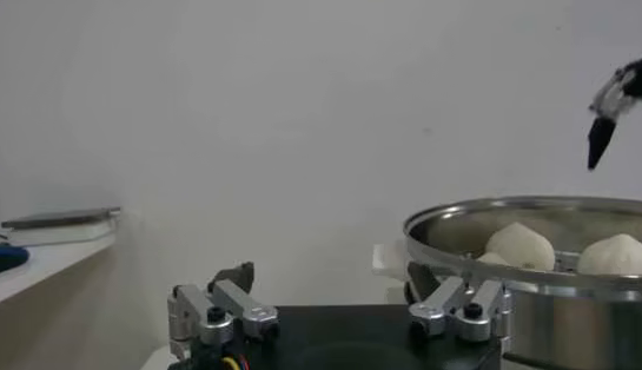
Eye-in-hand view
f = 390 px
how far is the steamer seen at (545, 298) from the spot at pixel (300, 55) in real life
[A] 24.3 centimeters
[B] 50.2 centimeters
B
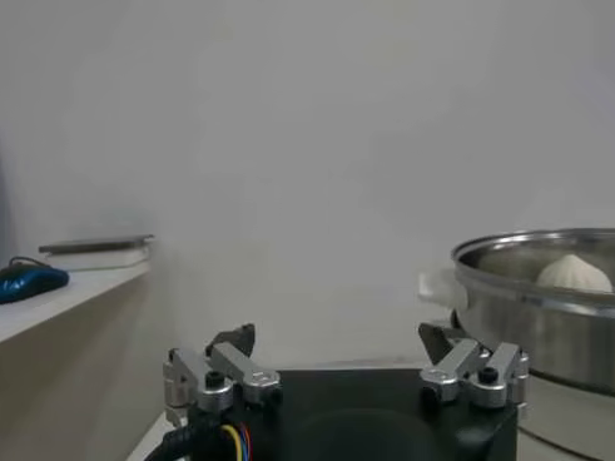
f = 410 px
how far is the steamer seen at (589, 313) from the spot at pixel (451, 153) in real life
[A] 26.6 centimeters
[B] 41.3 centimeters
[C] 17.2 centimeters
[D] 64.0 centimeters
B
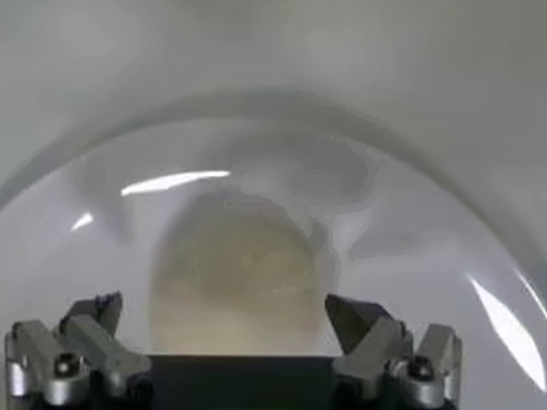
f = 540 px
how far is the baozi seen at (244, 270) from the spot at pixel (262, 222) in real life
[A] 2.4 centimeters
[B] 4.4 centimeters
A
